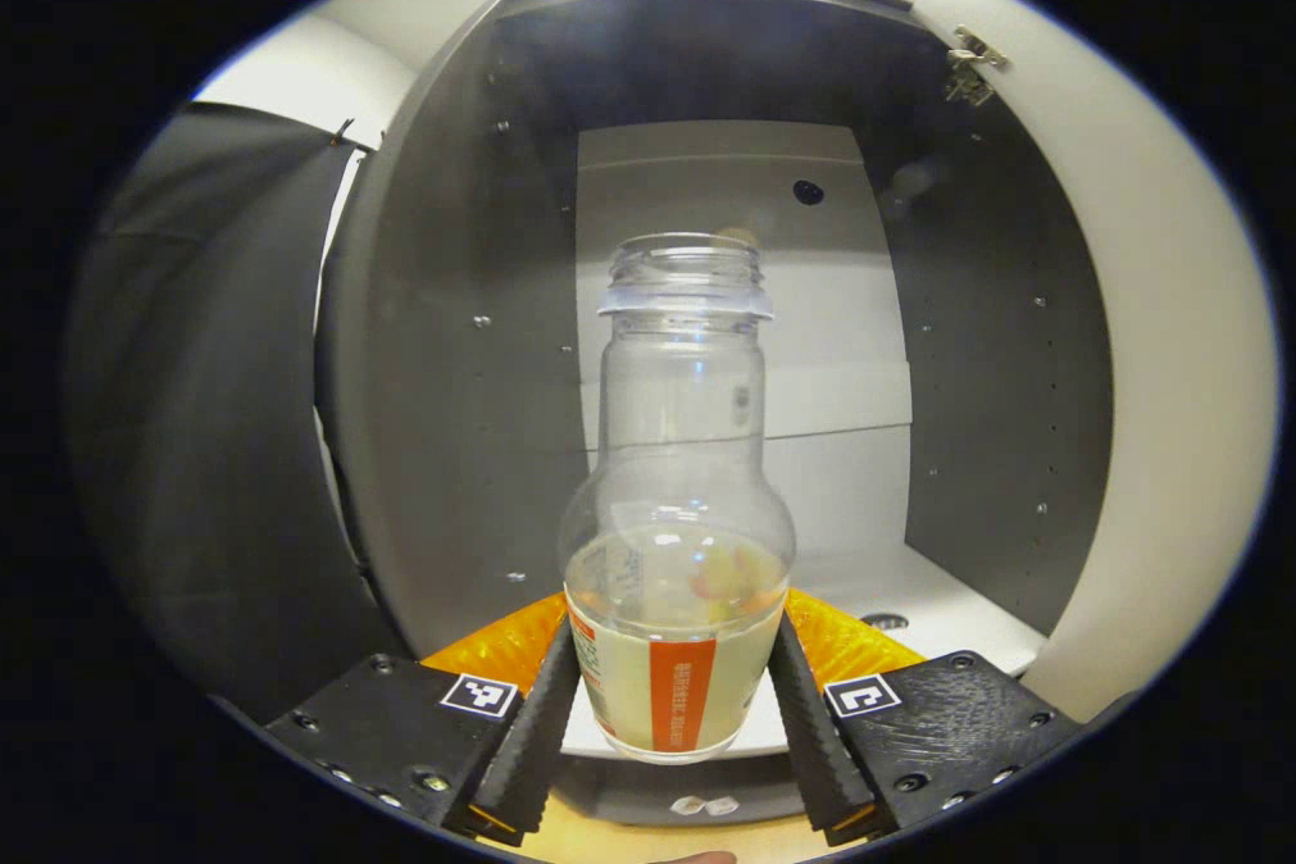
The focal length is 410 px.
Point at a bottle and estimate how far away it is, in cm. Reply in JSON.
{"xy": [673, 535], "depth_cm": 8.1}
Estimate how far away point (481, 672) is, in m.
0.074
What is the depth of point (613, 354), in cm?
8.8
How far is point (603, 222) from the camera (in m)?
0.413
